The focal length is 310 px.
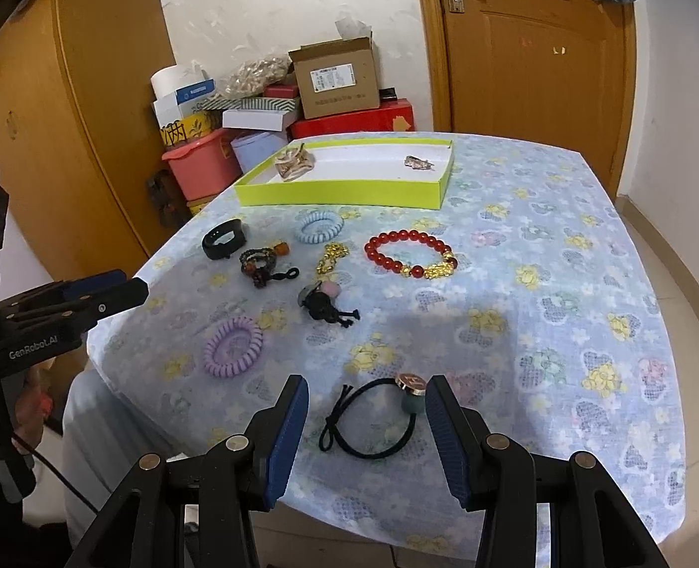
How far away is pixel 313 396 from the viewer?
0.181 m

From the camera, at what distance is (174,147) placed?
84.3cm

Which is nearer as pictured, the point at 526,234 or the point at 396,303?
the point at 396,303

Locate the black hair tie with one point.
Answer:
(366, 430)

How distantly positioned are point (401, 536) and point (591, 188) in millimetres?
451

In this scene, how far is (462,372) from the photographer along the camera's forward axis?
0.568ft

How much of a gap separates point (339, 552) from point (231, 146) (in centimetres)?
114.4

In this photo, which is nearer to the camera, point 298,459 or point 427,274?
point 298,459

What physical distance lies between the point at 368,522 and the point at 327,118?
0.994 metres

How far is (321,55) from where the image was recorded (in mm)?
734

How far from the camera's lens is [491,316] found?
0.200 m

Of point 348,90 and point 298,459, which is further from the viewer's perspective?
point 348,90

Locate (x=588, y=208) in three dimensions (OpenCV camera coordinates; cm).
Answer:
(28.2, -9.7, 27.6)

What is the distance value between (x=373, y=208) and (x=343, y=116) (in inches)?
27.44

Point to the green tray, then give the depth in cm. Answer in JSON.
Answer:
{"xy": [337, 191], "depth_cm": 33.9}

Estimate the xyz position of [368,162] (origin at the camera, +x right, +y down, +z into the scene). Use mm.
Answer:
(27, -184, 436)

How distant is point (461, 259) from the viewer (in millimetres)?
247

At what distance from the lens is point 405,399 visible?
0.520 feet

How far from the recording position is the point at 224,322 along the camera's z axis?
0.245 meters
